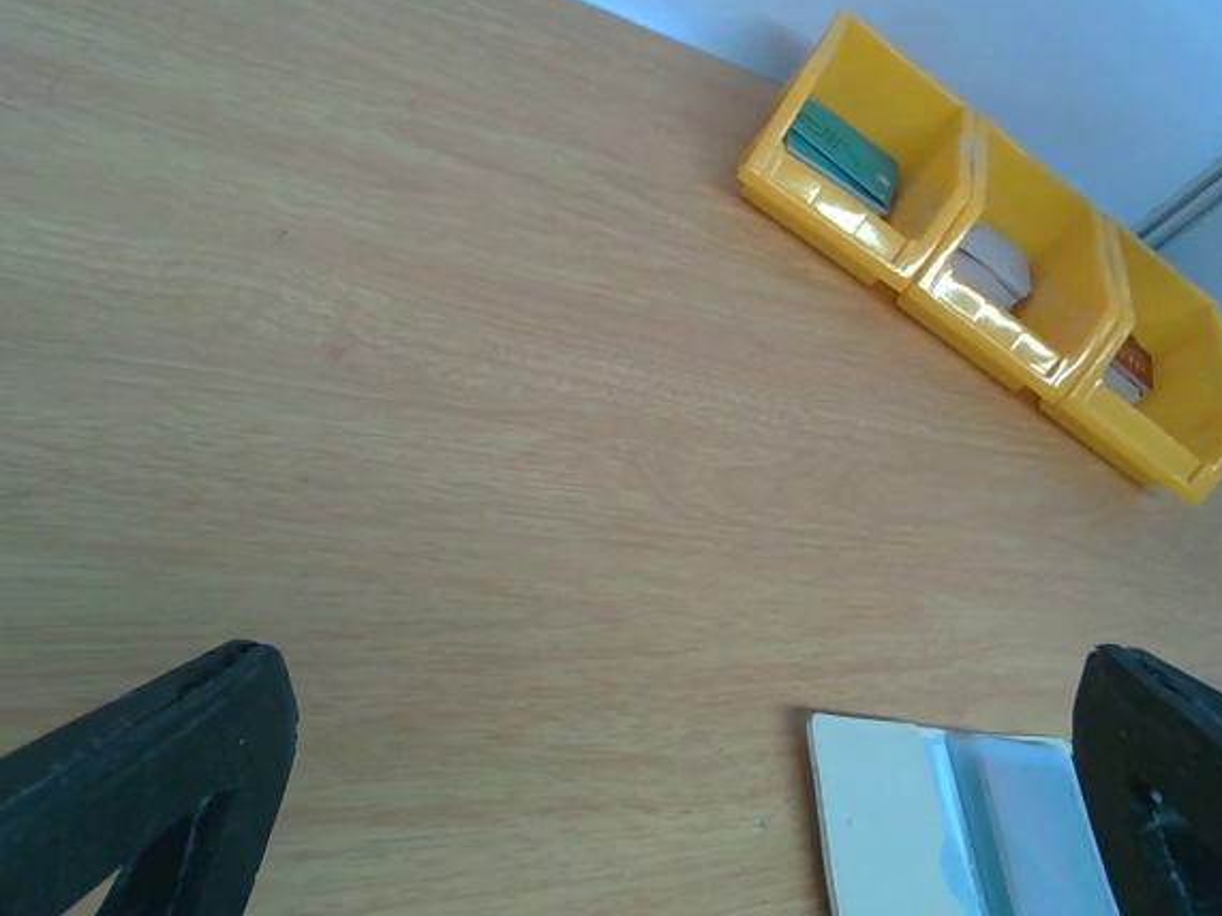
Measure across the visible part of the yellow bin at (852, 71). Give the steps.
True size ≈ 12.6 cm
Edges: (783, 96), (959, 221)
Size in pixels = √((959 − 783)² + (221 − 96)²) = 216 px
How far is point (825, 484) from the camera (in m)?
0.401
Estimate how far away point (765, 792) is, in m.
0.293
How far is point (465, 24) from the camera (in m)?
0.470
